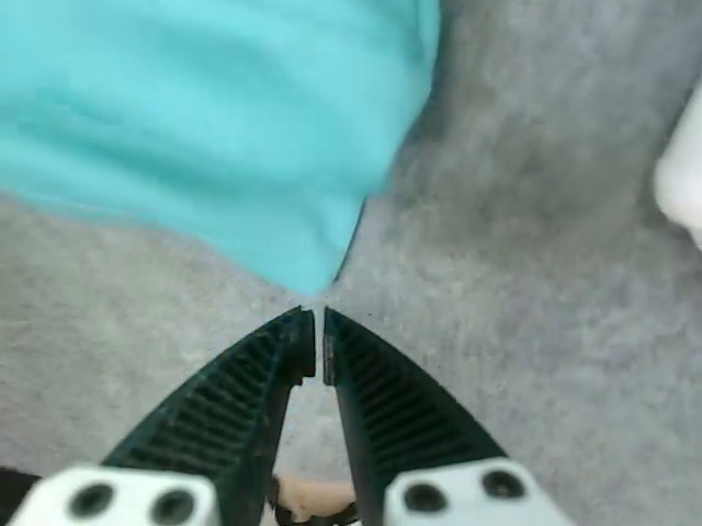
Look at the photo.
Looking through the camera, pixel (x=208, y=286) is about 0.16 metres away.
Straight-line distance, pixel (x=534, y=147) to pixel (x=156, y=20): 0.09 metres.
Weighing pixel (x=620, y=254) against pixel (x=522, y=375) for camera distance, the nearer is pixel (x=620, y=254).
The range from the camera to pixel (x=100, y=392) is 0.19 metres.
In camera coordinates, pixel (x=309, y=438) has a depth of 0.20 metres.
Measured from the camera, pixel (x=156, y=20) is 0.10 metres away.
The range from the camera to pixel (x=534, y=147) is 0.12 metres.
